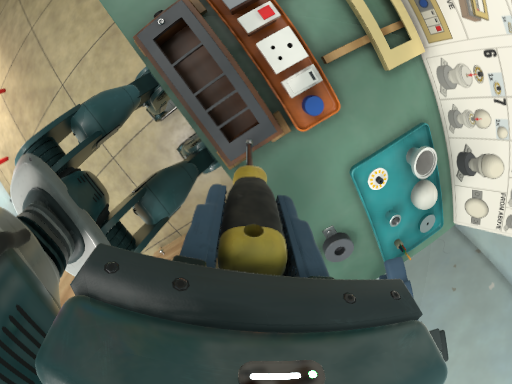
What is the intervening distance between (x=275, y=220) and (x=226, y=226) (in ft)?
0.079

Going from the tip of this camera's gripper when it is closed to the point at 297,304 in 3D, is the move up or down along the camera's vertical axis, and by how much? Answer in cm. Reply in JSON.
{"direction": "down", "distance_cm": 2.4}

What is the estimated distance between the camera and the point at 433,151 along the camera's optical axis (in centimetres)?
29.6

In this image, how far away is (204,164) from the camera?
2.073 feet

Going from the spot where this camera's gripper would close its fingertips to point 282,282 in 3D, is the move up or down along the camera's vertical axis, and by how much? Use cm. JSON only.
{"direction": "down", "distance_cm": 2.0}

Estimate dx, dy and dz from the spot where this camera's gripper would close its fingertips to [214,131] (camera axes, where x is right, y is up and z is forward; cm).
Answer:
(-4.8, 8.3, 12.2)

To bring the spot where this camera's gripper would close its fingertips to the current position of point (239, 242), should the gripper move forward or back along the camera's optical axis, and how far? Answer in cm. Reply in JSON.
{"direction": "back", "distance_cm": 6.1}

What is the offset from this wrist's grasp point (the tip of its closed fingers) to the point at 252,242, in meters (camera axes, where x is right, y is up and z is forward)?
(0.003, -0.013, -0.061)

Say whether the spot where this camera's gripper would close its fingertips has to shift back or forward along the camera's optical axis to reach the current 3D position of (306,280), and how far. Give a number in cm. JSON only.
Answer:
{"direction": "back", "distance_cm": 8.6}

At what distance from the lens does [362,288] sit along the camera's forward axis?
6.6 centimetres

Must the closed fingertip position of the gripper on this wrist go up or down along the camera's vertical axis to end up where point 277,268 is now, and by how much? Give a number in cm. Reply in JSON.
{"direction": "down", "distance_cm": 2.6}

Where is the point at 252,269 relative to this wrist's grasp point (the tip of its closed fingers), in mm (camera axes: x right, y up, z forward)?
(3, -25, -62)

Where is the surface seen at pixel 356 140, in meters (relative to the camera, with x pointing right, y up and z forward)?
(0.161, 0.083, 0.333)

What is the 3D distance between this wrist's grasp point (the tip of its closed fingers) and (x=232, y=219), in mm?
46

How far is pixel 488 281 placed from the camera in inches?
17.72

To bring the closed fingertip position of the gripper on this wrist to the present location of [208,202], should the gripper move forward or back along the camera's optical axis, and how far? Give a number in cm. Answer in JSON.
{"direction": "back", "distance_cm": 3.0}

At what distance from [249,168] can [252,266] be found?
9.2 centimetres

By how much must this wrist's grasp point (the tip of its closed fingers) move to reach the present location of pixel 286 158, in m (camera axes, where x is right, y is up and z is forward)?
(0.051, 0.059, 0.192)

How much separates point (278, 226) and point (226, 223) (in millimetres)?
25

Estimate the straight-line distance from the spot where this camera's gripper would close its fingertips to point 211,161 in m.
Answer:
0.522
